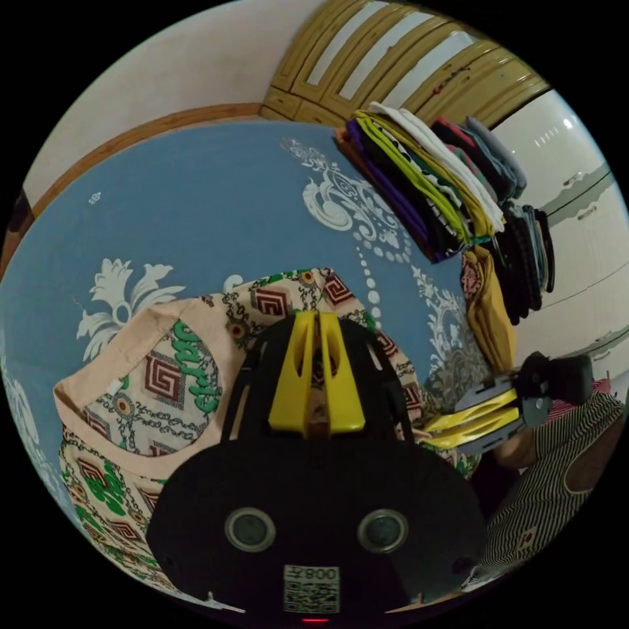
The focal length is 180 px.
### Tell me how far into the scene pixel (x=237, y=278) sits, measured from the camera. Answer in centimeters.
It's roughly 19.0 cm from the lens.

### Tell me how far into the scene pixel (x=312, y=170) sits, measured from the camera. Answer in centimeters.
It's roughly 29.3 cm from the lens.

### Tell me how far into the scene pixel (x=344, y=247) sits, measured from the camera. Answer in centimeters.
It's roughly 26.7 cm from the lens.

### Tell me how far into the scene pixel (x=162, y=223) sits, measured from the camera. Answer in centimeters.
It's roughly 16.1 cm from the lens.

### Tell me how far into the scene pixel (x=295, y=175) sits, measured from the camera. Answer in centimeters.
It's roughly 26.9 cm from the lens.

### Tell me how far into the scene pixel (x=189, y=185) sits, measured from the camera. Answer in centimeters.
It's roughly 18.5 cm from the lens.

